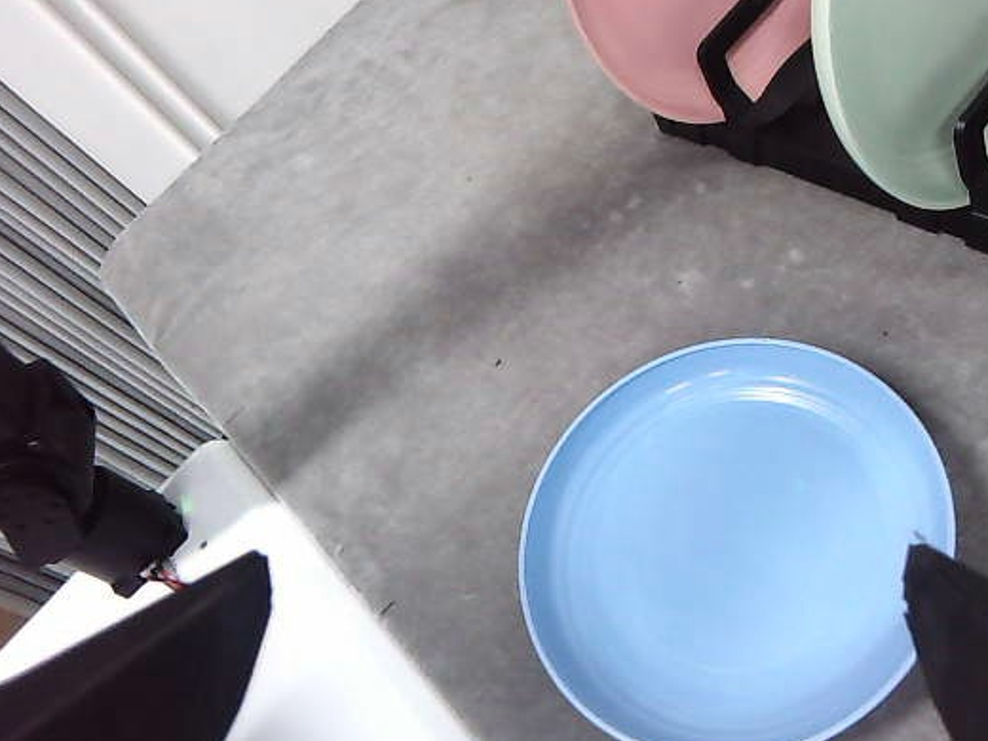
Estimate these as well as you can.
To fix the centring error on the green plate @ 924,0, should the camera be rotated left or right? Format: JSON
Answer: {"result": "right"}
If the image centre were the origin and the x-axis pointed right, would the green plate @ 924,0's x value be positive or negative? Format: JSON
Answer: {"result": "positive"}
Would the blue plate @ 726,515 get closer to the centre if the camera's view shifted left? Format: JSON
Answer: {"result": "no"}
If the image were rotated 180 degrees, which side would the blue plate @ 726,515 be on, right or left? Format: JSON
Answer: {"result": "left"}
